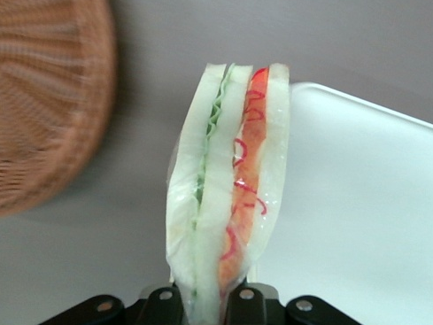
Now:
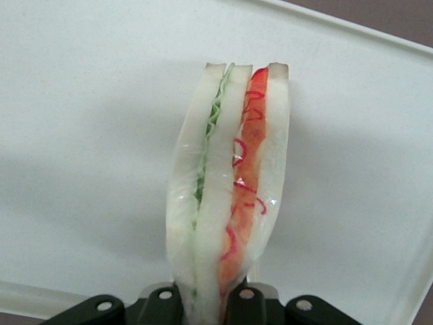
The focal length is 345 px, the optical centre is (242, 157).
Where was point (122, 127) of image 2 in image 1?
[358, 213]
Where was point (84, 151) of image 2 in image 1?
[327, 226]
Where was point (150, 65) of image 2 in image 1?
[389, 174]
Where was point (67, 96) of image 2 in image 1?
[326, 190]
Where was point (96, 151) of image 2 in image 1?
[335, 227]
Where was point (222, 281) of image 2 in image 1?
moved
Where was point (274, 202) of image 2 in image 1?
moved
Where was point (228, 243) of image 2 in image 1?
moved
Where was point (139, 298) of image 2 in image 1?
on the gripper
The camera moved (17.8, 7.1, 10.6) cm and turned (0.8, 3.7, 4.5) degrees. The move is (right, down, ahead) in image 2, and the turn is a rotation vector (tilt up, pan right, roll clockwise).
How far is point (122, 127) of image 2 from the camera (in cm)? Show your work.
Match in image 1: (358, 213)
Lens distortion: small
With the camera's turn undone = (358, 213) rotated by (-0.8, -3.7, -4.5) degrees = (338, 209)
Parallax in x = 338 - 122 = 216 px
Pixels from centre = 338 - 242 = 96 px
Depth = (focal length * move right - pixels from centre * move ahead) / parallax = (345 * 17.8 - 96 * 10.6) / 216 = (6141 - 1017.6) / 216 = 5123.4 / 216 = 23.7 cm
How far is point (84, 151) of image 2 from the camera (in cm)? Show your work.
Match in image 1: (327, 226)
Lens distortion: small
With the camera's turn undone = (327, 226) rotated by (-0.8, -3.7, -4.5) degrees = (309, 224)
Parallax in x = 309 - 84 = 225 px
Pixels from centre = 309 - 242 = 67 px
Depth = (focal length * move right - pixels from centre * move ahead) / parallax = (345 * 17.8 - 67 * 10.6) / 225 = (6141 - 710.2) / 225 = 5430.8 / 225 = 24.1 cm
